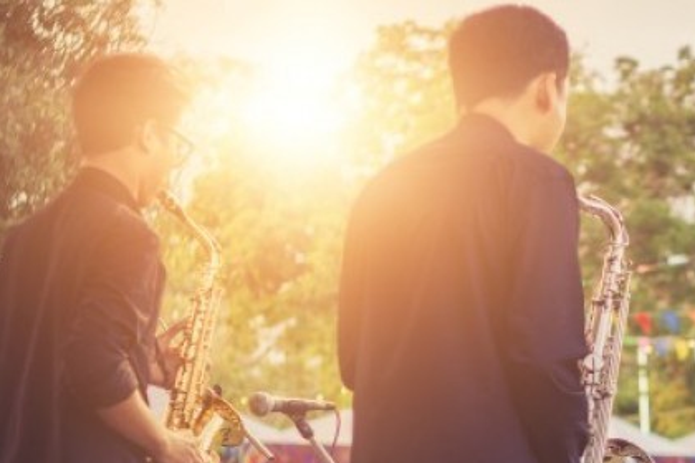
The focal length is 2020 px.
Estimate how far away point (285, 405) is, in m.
4.480
